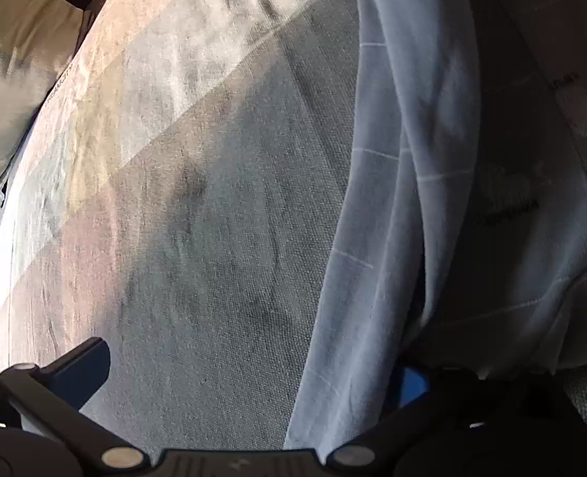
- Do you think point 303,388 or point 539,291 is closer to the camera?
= point 539,291
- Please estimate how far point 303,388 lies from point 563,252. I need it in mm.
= 112
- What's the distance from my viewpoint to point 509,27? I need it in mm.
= 128
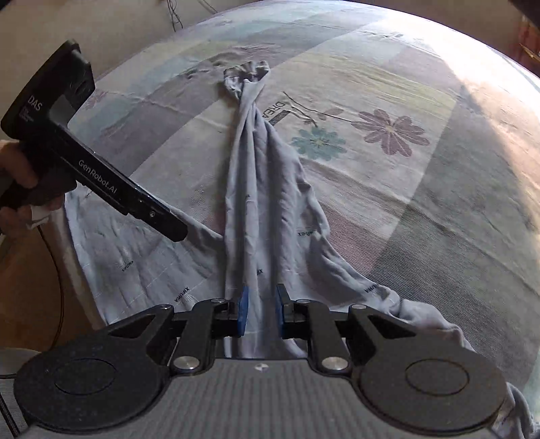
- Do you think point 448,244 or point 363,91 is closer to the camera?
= point 448,244
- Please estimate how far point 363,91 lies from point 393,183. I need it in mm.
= 210
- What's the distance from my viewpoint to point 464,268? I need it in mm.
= 186
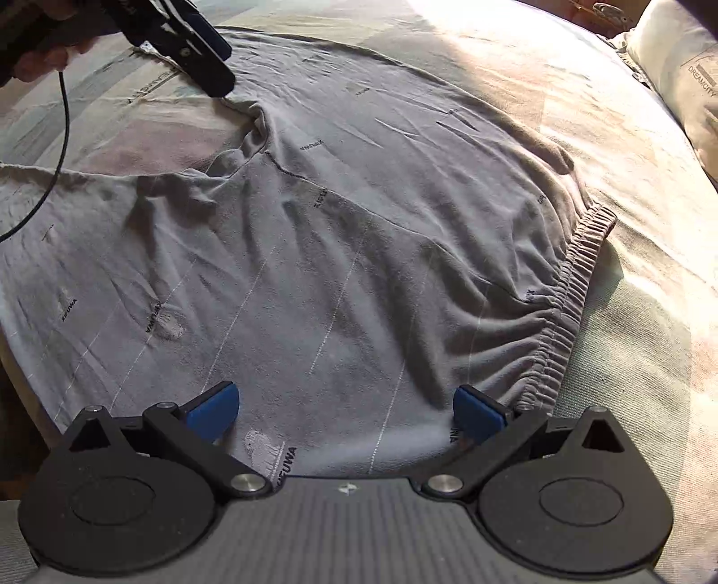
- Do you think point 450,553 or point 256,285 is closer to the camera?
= point 450,553
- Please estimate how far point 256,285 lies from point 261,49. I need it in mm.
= 384
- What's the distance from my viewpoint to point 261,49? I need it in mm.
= 344
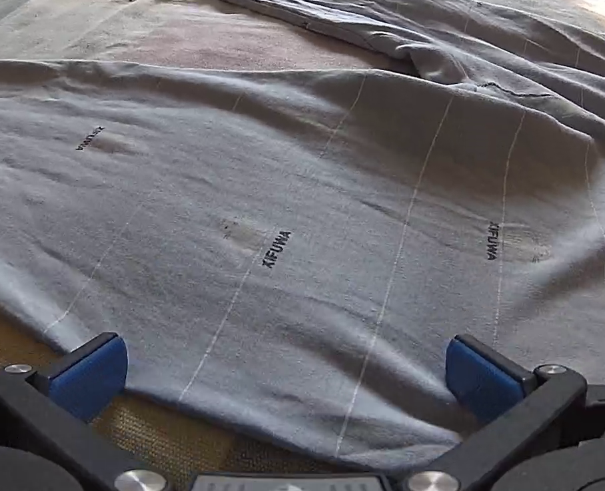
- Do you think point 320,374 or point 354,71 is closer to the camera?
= point 320,374
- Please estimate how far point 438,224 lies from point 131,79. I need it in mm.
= 189
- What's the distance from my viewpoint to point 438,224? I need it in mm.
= 190
